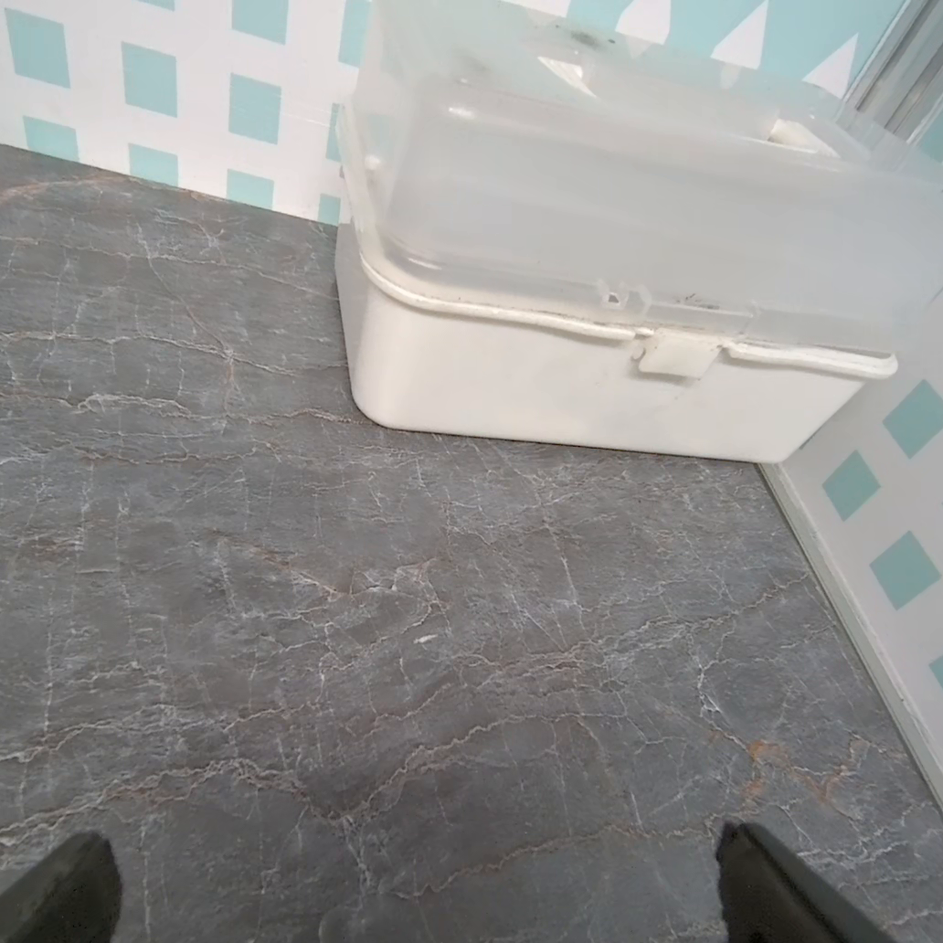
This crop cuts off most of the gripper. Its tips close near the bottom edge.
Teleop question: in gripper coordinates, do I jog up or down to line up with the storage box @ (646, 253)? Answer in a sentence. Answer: In the end effector's frame, the vertical direction toward the storage box @ (646, 253) is up.
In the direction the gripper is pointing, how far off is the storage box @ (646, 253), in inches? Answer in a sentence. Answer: Projected onto the approach axis, the distance from the fingertips to the storage box @ (646, 253) comes to 7.7 in.
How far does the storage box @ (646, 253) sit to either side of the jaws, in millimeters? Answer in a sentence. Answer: For the fingers to line up with the storage box @ (646, 253), the hand should shift 89 mm to the right.
